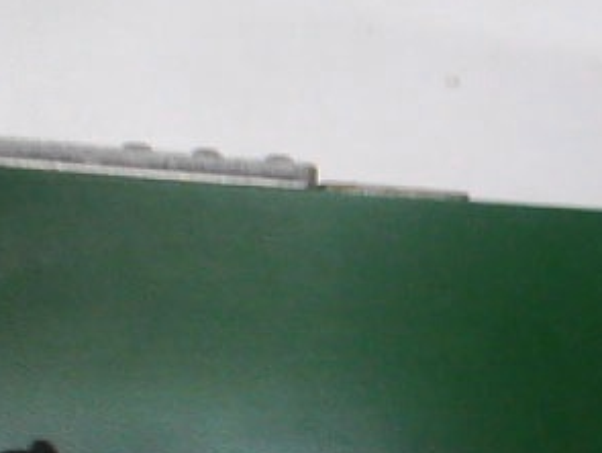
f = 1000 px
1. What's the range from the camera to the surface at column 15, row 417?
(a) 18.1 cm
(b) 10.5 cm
(a) 18.1 cm
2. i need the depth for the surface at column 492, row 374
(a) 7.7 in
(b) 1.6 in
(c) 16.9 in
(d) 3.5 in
(a) 7.7 in
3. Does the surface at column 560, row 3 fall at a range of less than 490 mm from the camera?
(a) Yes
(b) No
(a) Yes
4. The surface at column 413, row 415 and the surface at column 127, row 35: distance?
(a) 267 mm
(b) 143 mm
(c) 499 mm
(b) 143 mm
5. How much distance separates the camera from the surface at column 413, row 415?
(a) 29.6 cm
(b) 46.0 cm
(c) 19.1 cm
(c) 19.1 cm
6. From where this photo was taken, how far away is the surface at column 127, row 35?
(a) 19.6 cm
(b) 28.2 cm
(b) 28.2 cm
